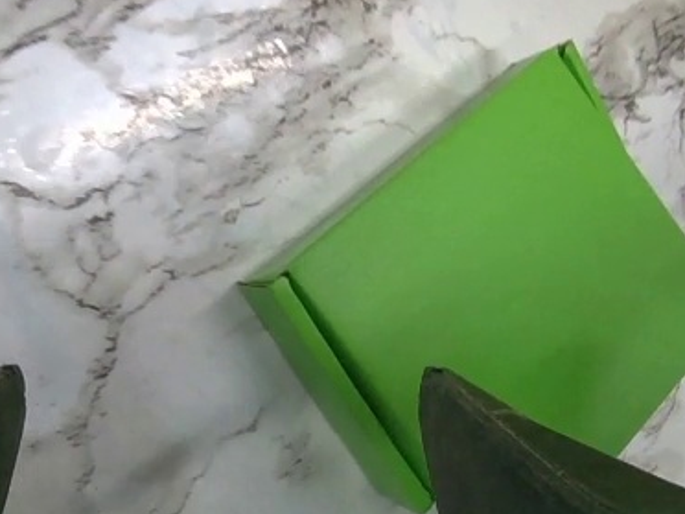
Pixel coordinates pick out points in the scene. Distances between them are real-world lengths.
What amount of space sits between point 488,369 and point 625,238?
0.211 feet

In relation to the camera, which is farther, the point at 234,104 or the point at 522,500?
the point at 234,104

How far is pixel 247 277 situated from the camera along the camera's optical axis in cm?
20.4

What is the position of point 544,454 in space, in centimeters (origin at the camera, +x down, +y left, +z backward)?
(2.6, -2.6, -9.8)

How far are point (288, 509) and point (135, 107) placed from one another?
0.12m

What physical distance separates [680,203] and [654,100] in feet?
0.14

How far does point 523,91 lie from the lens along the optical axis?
0.22 meters

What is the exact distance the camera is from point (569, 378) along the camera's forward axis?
0.707 ft

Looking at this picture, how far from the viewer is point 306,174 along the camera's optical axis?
21.6cm

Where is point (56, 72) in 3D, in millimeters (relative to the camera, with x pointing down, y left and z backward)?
(-47, 73, -179)

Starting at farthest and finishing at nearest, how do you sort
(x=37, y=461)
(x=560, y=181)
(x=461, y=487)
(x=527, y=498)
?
(x=560, y=181) → (x=37, y=461) → (x=461, y=487) → (x=527, y=498)

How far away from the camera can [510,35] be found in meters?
0.26

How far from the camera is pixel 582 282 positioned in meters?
0.22

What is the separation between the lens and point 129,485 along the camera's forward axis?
0.605 ft

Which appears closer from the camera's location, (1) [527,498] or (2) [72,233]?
(1) [527,498]

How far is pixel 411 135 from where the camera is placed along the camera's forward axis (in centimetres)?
23.7

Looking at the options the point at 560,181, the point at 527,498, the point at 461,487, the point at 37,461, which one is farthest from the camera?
the point at 560,181

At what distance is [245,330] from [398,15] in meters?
0.11

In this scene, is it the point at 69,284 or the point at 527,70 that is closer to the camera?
the point at 69,284

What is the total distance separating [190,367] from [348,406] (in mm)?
45

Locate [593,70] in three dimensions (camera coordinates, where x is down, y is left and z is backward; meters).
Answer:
(-0.068, -0.091, -0.281)

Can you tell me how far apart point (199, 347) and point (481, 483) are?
0.10 m

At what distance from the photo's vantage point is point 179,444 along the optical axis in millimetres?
192
